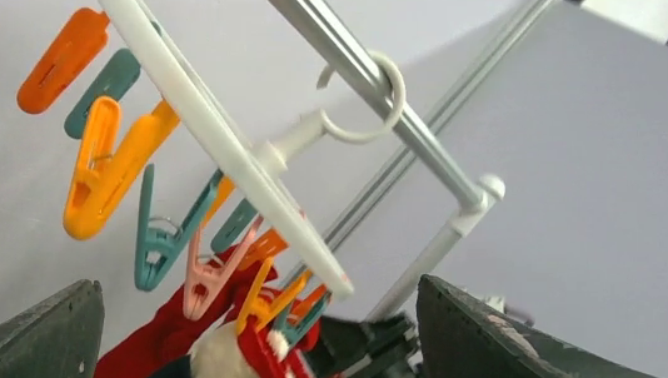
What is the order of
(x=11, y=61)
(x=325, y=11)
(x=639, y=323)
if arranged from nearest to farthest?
(x=325, y=11), (x=11, y=61), (x=639, y=323)

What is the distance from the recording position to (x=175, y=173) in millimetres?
648

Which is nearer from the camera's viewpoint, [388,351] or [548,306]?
[388,351]

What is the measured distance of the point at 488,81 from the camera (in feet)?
3.128

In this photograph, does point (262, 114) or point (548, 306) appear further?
point (548, 306)

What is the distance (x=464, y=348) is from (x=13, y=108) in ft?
1.588

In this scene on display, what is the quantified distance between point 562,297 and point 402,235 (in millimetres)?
257

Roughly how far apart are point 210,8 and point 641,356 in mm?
700

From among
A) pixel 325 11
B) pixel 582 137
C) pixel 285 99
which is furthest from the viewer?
pixel 582 137

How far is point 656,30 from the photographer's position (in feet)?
5.755

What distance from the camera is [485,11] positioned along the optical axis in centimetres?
88.3

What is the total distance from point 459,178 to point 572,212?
439mm

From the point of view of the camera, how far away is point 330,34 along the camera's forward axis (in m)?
0.278

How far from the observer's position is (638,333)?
765 millimetres

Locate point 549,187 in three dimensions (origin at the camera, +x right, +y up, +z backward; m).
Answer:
(0.322, 0.001, -0.866)

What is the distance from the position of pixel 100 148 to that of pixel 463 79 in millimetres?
810

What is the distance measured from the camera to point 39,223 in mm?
549

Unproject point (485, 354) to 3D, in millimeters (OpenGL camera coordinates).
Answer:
(28, -31, -104)

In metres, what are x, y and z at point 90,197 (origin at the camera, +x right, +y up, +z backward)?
(-0.096, -0.003, -0.203)

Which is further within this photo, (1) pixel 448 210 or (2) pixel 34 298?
(1) pixel 448 210

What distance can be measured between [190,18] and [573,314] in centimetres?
64.9

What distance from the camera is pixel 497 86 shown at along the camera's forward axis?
944 millimetres

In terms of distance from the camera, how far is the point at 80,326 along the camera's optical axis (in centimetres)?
12.0
